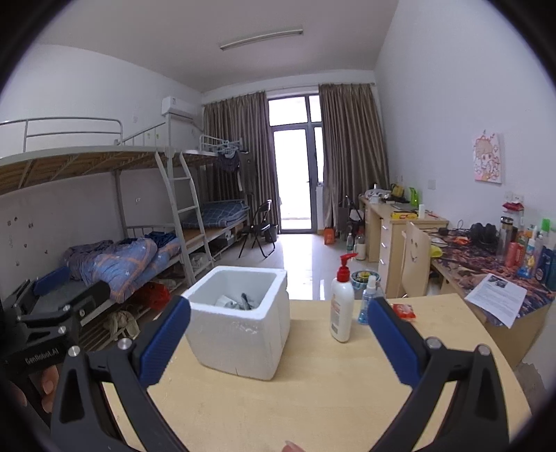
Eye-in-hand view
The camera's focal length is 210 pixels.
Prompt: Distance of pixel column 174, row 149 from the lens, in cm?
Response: Roughly 181 cm.

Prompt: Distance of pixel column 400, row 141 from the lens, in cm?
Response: Roughly 233 cm.

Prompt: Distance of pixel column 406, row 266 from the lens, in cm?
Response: Roughly 109 cm.

